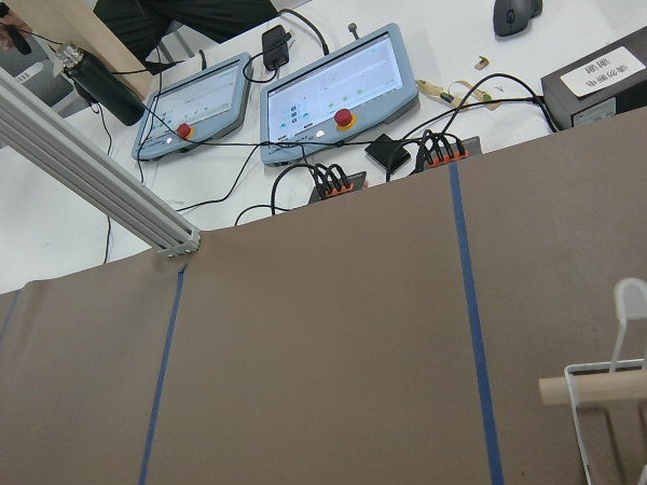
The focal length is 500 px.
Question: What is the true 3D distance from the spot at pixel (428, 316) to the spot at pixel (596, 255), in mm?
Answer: That's roughly 167 mm.

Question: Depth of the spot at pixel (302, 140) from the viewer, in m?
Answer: Depth: 0.866 m.

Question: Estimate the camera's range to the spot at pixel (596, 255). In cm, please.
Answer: Its depth is about 46.9 cm.

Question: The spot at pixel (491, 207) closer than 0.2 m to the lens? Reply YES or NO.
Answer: NO.

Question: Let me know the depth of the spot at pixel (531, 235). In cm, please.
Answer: Close to 50.8 cm.

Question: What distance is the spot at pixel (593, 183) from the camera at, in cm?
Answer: The spot at pixel (593, 183) sits about 50.5 cm away.

